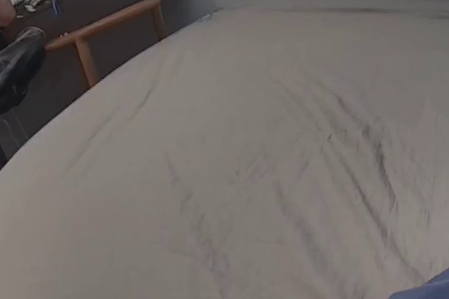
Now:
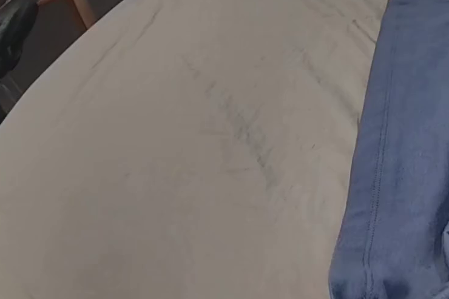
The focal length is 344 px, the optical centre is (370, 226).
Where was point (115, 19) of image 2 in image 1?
[117, 82]
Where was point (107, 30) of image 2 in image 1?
[109, 93]
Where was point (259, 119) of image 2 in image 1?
[232, 236]
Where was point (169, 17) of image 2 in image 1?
[166, 94]
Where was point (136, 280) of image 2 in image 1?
out of view
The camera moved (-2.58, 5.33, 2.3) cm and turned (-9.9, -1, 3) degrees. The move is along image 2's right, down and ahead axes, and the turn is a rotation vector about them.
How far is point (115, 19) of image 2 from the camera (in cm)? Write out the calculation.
In image 1: (117, 82)
Lens distortion: too large to triangulate
Depth ≈ 50.6 cm
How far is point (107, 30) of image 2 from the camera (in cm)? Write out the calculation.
In image 1: (109, 93)
Lens distortion: too large to triangulate
Depth ≈ 47.7 cm
